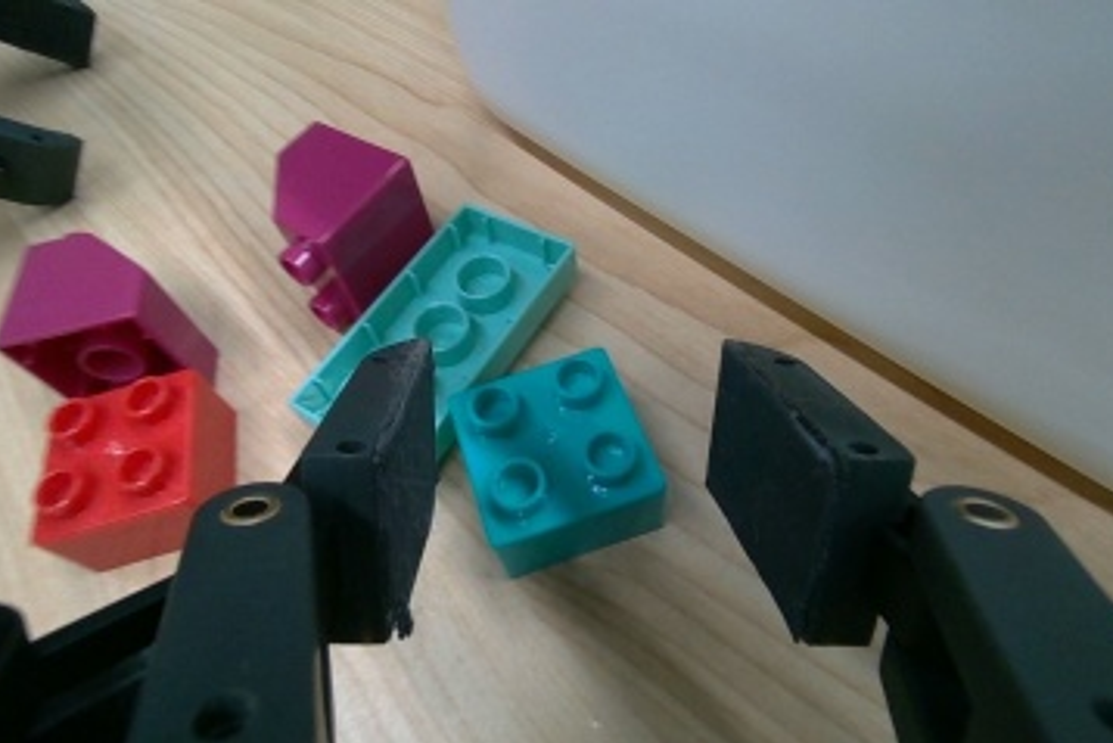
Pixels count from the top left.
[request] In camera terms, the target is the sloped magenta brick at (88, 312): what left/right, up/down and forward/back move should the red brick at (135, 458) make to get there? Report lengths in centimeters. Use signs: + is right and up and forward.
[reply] (-1.5, 2.9, 0.9)
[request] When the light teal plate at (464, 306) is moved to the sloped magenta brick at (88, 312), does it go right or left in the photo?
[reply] left
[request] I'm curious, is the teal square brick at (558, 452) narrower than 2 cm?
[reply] no
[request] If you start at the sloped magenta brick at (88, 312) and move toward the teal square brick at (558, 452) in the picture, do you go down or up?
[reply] down
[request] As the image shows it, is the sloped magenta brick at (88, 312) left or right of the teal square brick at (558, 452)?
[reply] left
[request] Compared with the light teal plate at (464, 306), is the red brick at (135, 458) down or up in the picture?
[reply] down
